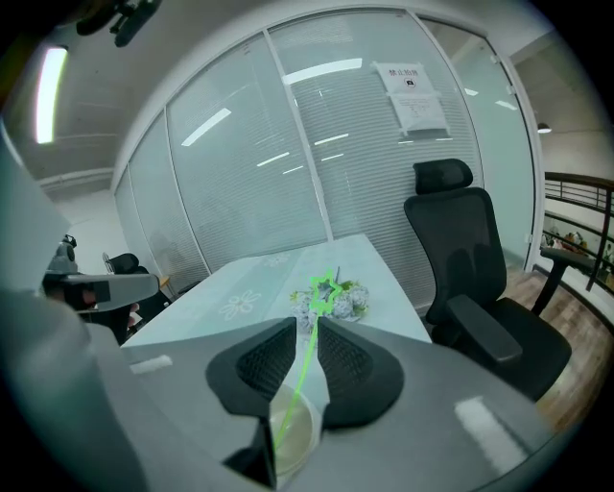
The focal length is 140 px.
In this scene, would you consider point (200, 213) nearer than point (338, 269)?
No

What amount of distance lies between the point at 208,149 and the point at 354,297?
1273mm

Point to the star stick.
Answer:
[326,280]

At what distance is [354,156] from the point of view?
27.79 inches

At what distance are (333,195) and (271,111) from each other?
64.5cm

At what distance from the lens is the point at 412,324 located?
0.733 ft

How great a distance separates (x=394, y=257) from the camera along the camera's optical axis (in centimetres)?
83.9

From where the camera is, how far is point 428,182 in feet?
1.85

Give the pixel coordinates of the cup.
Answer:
(291, 437)

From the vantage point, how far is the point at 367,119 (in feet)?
2.02

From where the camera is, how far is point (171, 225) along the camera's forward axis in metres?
1.16

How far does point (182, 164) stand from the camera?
2.987 ft

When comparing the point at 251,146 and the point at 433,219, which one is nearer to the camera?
the point at 433,219

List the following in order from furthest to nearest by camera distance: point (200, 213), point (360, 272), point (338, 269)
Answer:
point (200, 213), point (338, 269), point (360, 272)

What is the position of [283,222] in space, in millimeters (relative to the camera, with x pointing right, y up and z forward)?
(-146, 147, 906)

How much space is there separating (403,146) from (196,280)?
82.14 inches

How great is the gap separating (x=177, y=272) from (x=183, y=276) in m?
0.12

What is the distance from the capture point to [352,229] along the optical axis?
2.754 feet

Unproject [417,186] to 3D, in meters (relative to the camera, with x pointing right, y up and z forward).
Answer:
(0.547, 0.289, 0.584)
